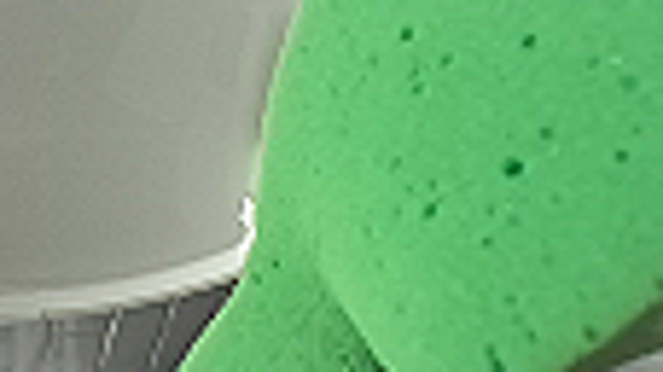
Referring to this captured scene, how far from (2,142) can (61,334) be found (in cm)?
50.6

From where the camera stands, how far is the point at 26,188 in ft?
1.03

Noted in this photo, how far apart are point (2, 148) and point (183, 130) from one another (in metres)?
0.10

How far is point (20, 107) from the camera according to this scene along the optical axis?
29.8 cm

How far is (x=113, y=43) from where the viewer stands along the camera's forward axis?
0.30 m

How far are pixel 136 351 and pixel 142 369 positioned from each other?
4.6 cm

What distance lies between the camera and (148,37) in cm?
30.4

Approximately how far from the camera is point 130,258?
34.6cm

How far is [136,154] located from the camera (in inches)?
12.94

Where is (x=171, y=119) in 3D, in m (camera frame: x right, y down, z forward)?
(-0.103, -0.043, 0.326)

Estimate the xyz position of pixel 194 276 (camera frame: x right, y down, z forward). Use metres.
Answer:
(-0.094, 0.062, 0.357)

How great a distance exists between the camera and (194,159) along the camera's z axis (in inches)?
13.38

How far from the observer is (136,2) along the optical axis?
29.4cm

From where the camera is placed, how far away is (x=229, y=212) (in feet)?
1.18

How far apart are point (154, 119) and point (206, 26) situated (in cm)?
6.8

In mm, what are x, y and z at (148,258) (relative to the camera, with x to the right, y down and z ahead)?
(-124, 49, 350)
